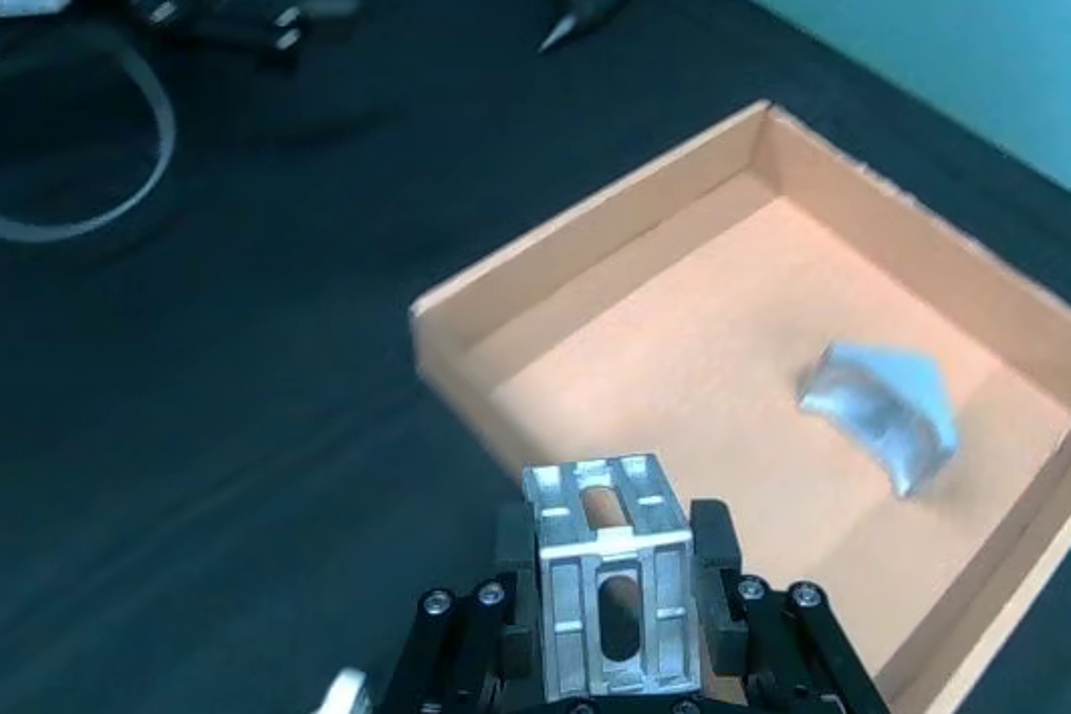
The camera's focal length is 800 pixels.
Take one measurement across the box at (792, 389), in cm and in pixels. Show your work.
True size ≈ 20.1 cm
Edge pixels: (550, 224), (1053, 567)
Size in the image = sqrt((1053 - 550)^2 + (567 - 224)^2) = 609 px
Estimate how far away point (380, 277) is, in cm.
33.9
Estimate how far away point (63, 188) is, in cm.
35.4
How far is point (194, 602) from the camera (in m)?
0.248
